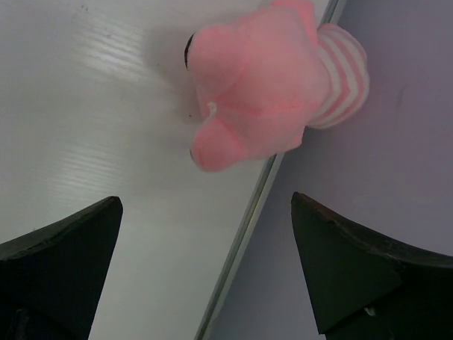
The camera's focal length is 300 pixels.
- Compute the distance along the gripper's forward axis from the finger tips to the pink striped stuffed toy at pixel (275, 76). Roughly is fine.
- 8 centimetres
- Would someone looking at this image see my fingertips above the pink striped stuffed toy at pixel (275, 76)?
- no
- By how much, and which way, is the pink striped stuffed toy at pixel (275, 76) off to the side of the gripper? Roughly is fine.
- right by 4 centimetres
